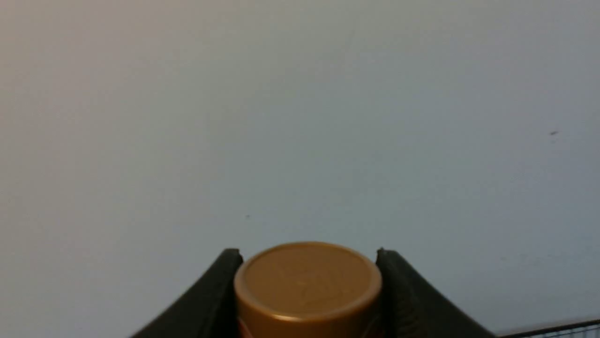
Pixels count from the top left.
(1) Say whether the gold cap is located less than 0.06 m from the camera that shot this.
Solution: no
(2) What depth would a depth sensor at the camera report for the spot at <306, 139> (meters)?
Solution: The spot at <306, 139> sits about 0.321 m away.
